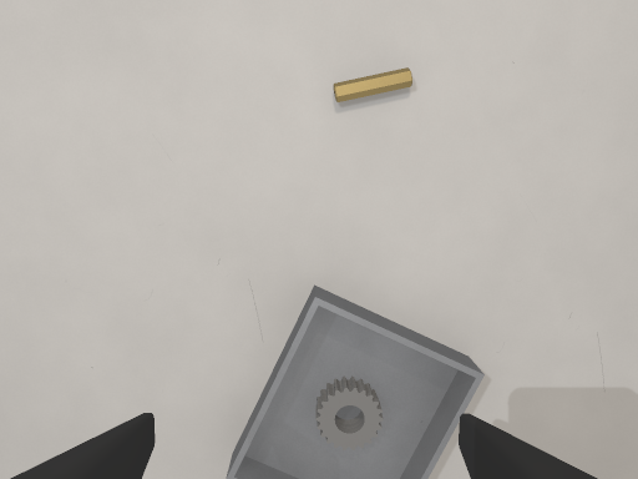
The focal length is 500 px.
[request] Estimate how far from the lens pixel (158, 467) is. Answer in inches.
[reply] Estimated at 10 inches.
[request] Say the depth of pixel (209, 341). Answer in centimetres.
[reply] Maybe 24 centimetres.
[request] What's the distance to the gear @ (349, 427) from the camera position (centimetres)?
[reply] Around 24 centimetres.
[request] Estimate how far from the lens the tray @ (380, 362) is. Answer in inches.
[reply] Maybe 9 inches.
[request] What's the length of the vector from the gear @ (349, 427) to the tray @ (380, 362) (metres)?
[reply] Approximately 0.03 metres.
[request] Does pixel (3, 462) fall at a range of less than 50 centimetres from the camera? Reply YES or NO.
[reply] YES
